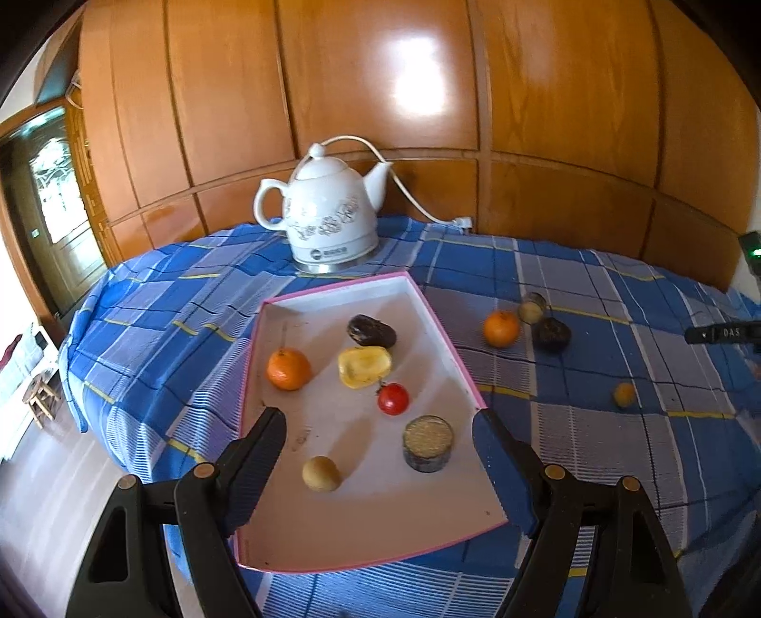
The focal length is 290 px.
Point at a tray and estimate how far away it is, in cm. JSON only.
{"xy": [389, 511], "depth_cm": 17.7}
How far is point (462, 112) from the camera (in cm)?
40.0
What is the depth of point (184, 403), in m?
0.267
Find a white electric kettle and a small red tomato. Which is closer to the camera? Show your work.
White electric kettle: pixel (328, 222), depth ≈ 40.0 cm
Small red tomato: pixel (392, 395), depth ≈ 22.8 cm
Depths: 22.8 < 40.0
Answer: small red tomato
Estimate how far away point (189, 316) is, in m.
0.383
